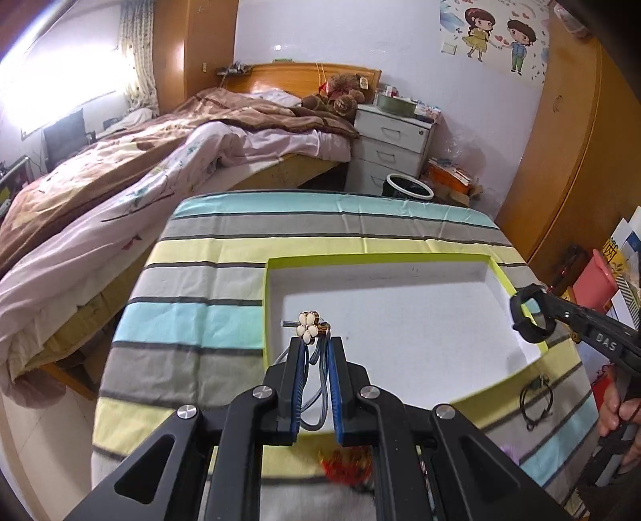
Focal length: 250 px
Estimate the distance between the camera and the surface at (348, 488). 12.2 cm.
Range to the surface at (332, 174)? 126.4 cm.
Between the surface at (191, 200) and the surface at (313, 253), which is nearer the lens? The surface at (313, 253).
